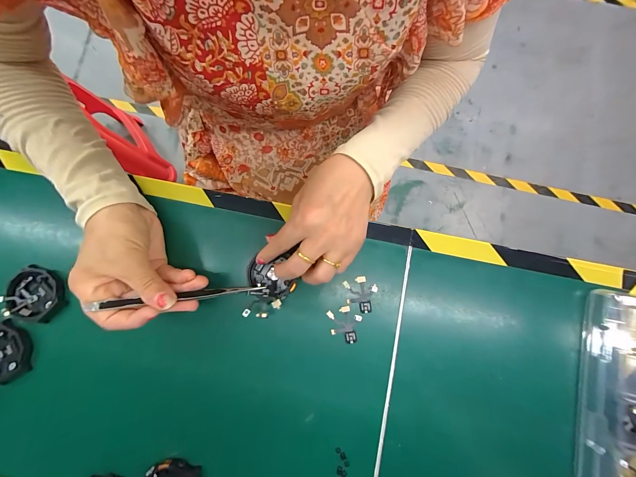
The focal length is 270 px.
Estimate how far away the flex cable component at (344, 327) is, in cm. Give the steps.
Opposite edges: (347, 304), (347, 343)
Physical span ≈ 3.8 cm
Apparent span = 343 − 304 = 39 px
Depth = focal length × physical span ÷ apparent span = 270 × 3.8 ÷ 39 = 26.3 cm
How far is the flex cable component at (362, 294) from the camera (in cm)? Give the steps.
Opposite edges: (361, 275), (361, 313)
Physical span ≈ 3.8 cm
Apparent span = 313 − 275 = 38 px
Depth = focal length × physical span ÷ apparent span = 270 × 3.8 ÷ 38 = 27.0 cm
